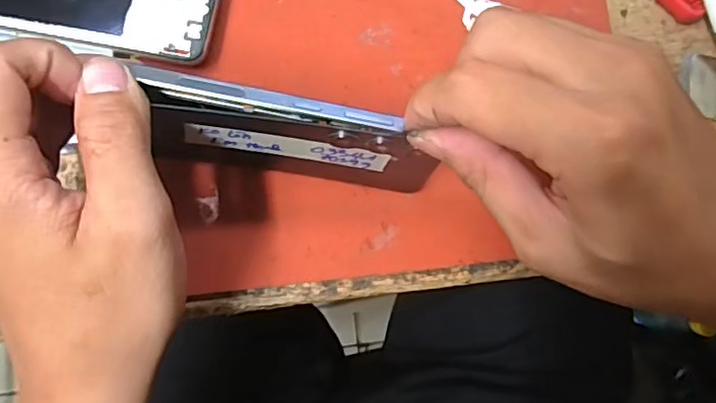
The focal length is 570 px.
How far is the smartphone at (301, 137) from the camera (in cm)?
25.6
